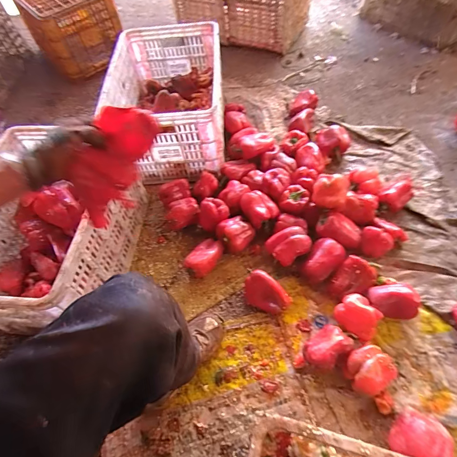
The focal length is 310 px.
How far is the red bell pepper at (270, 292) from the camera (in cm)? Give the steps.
Endpoints: (246, 278), (284, 309)
Physical size ≈ 13.2 cm
Size in pixels = √((284 − 246)² + (309 − 278)²) = 49 px
Depth = focal length × physical size / size in pixels = 310 × 13.2 / 49 = 83.5 cm
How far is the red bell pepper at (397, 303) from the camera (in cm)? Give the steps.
Endpoints: (368, 299), (420, 299)
Physical size ≈ 13.1 cm
Size in pixels = 420 − 368 = 52 px
Depth = focal length × physical size / size in pixels = 310 × 13.1 / 52 = 78.1 cm
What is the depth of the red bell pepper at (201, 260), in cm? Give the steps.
Endpoints: (220, 241), (190, 272)
Physical size ≈ 12.6 cm
Size in pixels = √((220 − 190)² + (272 − 241)²) = 43 px
Depth = focal length × physical size / size in pixels = 310 × 12.6 / 43 = 90.8 cm
